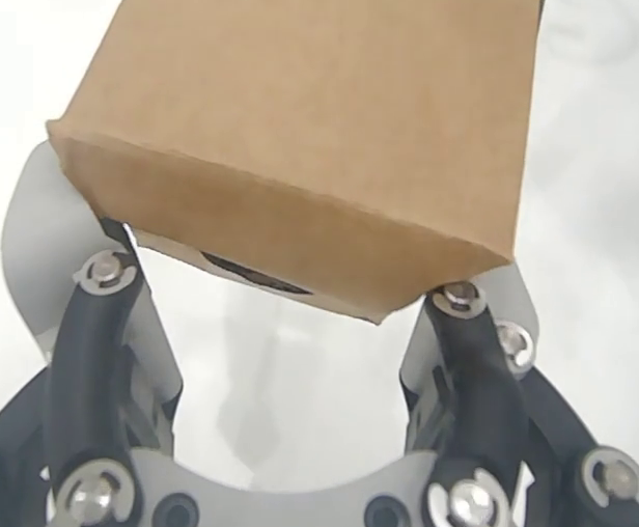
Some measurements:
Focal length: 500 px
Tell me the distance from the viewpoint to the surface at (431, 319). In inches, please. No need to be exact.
It's 4 in away.
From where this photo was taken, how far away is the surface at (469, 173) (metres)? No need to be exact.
It's about 0.08 m away.
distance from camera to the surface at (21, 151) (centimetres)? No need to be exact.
I'd estimate 30 cm.
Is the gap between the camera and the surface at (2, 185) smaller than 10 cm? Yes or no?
no
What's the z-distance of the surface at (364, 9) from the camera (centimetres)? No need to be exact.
Its depth is about 9 cm.
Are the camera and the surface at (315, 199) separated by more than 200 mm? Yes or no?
no
